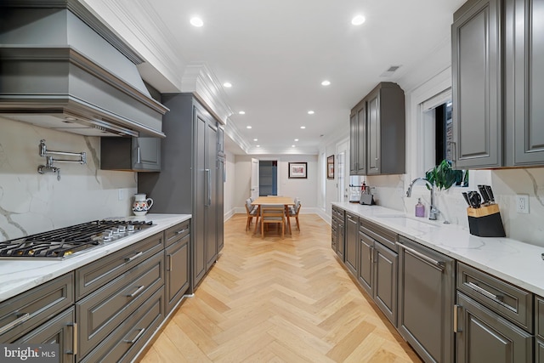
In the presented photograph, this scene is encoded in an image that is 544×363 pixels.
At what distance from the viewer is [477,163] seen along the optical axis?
1503 millimetres

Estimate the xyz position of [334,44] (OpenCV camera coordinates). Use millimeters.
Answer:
(597, -1308, 2168)

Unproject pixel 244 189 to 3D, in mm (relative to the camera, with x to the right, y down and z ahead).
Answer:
(-1099, 304, 9023)

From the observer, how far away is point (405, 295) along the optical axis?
1.74m

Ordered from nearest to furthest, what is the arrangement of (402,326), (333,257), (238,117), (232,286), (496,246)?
(496,246) < (402,326) < (232,286) < (333,257) < (238,117)

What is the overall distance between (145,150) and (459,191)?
302cm

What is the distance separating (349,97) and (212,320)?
11.4ft

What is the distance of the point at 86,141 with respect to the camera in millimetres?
1941

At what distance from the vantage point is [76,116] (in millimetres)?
1336

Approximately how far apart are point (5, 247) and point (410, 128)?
3.72m

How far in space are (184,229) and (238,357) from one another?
1287 millimetres

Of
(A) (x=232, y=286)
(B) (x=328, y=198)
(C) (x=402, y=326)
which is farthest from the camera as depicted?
(B) (x=328, y=198)

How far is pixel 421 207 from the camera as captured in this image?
2.52 meters

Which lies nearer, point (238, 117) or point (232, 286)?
point (232, 286)

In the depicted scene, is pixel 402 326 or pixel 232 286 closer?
pixel 402 326

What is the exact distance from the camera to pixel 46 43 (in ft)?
4.00

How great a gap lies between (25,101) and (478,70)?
2643 mm

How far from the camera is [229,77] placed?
9.45ft

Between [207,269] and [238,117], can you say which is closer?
[207,269]

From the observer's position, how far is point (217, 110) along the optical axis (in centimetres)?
349

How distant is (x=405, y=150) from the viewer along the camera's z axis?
9.69 ft

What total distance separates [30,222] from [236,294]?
194cm

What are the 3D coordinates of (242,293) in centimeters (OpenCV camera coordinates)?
(-34, 131, 264)
